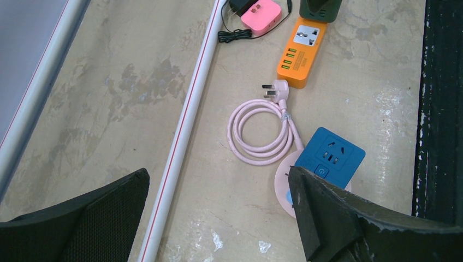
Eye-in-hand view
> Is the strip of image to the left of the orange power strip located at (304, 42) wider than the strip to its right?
yes
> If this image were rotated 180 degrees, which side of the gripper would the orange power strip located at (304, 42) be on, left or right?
left
